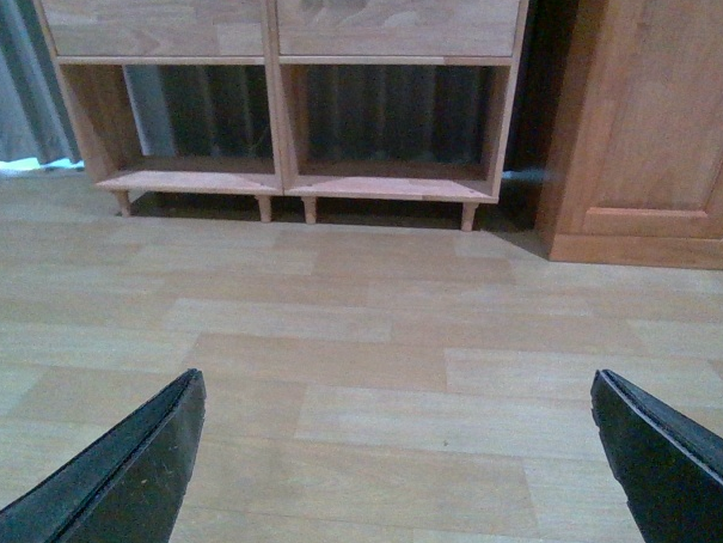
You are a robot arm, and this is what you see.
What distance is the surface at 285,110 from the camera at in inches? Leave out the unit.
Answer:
49.3
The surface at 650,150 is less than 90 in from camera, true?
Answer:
yes
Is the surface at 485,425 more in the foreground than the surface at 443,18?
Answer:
yes
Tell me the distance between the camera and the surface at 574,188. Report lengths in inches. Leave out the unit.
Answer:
44.4
